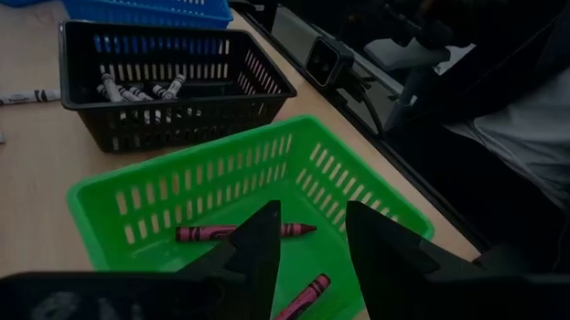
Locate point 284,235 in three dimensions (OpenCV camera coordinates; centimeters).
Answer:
(-0.1, 5.1, 19.9)

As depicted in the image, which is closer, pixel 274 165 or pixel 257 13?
pixel 274 165

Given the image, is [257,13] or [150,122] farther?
[257,13]

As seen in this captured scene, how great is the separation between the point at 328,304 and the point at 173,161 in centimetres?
12.4

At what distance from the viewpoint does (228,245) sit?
7.0 centimetres

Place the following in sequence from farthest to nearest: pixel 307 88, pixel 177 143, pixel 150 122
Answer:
1. pixel 307 88
2. pixel 177 143
3. pixel 150 122

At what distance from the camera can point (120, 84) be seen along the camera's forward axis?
0.872ft

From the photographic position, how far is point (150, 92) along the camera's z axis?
10.64 inches

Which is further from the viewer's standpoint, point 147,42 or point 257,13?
point 257,13

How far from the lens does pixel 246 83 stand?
298mm

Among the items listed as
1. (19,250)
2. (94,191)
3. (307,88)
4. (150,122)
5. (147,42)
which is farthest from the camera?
(307,88)

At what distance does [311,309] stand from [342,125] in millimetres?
201

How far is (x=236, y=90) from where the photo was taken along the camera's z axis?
1.013 feet

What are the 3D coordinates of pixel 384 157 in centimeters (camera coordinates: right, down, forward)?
(10.2, -0.2, 30.2)

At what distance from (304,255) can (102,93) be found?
206 mm

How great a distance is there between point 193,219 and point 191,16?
201mm

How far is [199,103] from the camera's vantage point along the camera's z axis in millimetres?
205

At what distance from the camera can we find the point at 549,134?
0.499 meters

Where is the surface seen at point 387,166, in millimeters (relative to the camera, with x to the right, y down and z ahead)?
(101, 7, 292)

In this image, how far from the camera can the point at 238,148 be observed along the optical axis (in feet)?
0.605

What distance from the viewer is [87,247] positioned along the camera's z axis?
0.374 feet

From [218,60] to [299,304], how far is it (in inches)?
9.37

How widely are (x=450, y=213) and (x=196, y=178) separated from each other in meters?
0.225
